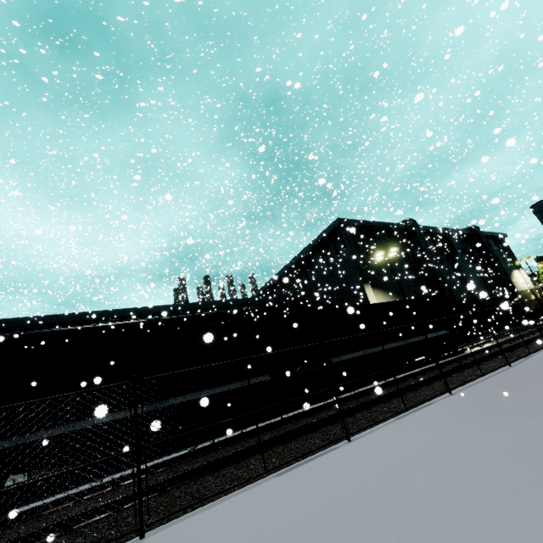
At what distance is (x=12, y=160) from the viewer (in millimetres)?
10047

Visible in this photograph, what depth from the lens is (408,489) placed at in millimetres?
3561

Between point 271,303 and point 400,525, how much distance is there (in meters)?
28.7

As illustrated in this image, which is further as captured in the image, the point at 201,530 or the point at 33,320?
the point at 33,320

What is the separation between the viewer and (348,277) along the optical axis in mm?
30094

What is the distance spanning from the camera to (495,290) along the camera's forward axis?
41.0 meters

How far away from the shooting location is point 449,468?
3.90 metres

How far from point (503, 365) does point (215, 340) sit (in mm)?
10795

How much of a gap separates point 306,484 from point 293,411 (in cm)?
711

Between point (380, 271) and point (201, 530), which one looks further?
point (380, 271)

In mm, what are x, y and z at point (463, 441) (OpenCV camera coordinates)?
(3202, 2834, 4523)

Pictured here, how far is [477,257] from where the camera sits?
43.1m

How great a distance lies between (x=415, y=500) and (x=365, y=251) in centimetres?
2937

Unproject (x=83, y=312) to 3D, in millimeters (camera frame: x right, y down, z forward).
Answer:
(-16602, 3635, 23984)

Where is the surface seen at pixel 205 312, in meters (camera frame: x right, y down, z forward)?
(-6.91, 4.32, 28.53)

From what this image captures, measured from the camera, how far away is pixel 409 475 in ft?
12.6

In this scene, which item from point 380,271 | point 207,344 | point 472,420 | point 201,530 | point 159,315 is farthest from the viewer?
point 380,271

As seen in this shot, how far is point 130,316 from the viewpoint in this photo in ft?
84.5

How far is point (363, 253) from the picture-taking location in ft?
100

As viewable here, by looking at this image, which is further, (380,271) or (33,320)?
(380,271)

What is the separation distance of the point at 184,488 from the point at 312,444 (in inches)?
109

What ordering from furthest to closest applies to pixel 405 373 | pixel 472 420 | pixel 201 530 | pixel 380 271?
pixel 380 271, pixel 405 373, pixel 472 420, pixel 201 530

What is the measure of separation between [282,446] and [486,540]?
4269 millimetres
